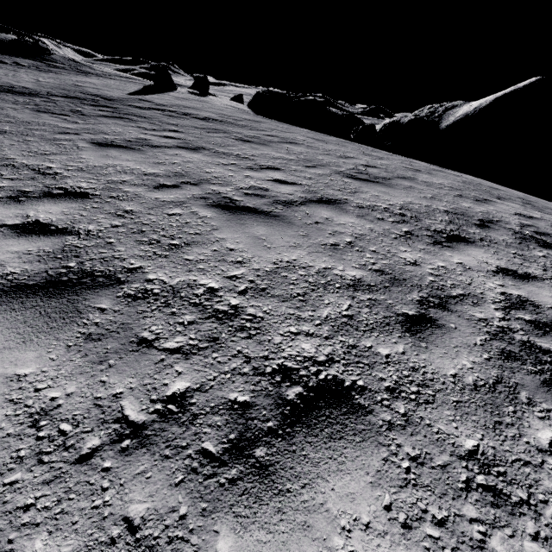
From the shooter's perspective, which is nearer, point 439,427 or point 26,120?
point 439,427

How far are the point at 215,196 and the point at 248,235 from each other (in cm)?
138

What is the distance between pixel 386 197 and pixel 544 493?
529cm

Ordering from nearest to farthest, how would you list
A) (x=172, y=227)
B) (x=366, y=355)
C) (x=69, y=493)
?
(x=69, y=493) → (x=366, y=355) → (x=172, y=227)

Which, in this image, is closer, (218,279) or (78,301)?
(78,301)

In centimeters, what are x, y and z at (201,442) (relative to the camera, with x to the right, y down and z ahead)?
(-39, 87, 144)

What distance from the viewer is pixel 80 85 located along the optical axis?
14.1 meters

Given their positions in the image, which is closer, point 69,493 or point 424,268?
point 69,493

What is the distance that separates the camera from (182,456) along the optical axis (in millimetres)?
1375

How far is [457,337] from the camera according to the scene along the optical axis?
242 cm

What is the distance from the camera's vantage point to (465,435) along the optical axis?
66.1 inches

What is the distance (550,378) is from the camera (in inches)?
85.7

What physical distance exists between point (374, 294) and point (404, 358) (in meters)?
0.79

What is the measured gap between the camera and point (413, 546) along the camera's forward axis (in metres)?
1.22

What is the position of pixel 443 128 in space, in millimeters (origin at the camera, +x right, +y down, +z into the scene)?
(11368, -10024, 18703)

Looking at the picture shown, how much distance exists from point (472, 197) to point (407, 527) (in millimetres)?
7817

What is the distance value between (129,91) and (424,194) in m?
16.3

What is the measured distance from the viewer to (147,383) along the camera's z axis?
167 centimetres

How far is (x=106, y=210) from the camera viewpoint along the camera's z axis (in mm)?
3504

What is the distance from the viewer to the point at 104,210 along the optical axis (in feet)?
11.5

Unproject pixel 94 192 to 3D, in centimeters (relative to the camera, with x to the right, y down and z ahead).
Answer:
(-256, -117, 389)

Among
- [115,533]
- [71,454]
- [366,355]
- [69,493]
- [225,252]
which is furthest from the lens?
[225,252]

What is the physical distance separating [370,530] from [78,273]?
2.70 meters
